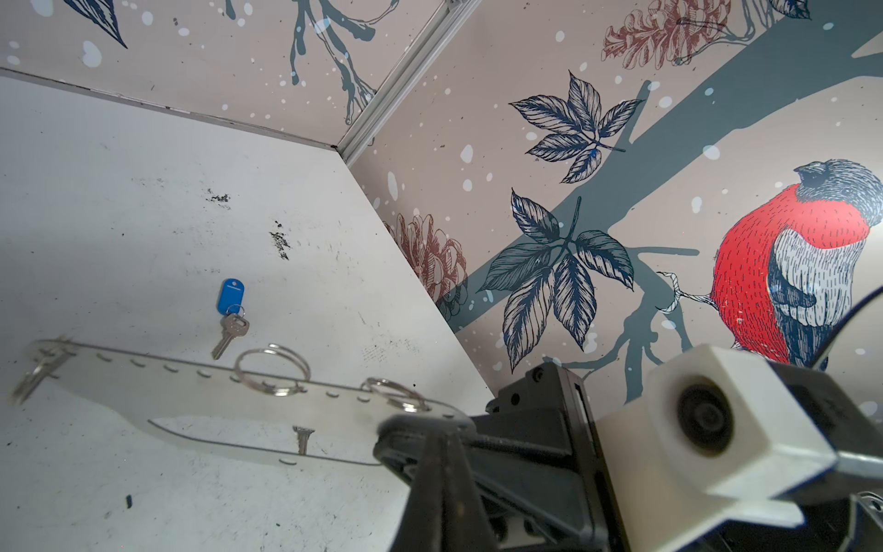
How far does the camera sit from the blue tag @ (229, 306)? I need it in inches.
13.8
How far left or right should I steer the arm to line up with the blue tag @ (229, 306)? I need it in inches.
9.2 left
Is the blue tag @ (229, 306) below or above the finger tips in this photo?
above
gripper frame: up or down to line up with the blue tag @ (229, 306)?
down
